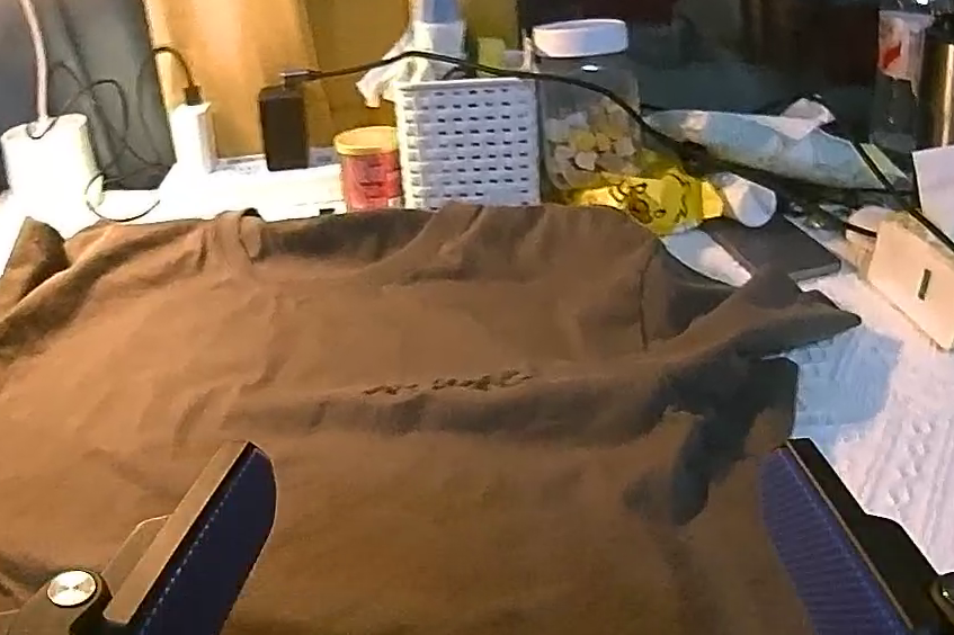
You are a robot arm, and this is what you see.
**Question:** Suppose a robot must pull the phone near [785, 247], not push it, so it ends up further off-centre in the image. Which side of the phone should the gripper hold, left or right?
**Answer:** right

**Question:** The phone would linger in the frame longest under a pan in which direction, right or left?
**Answer:** right

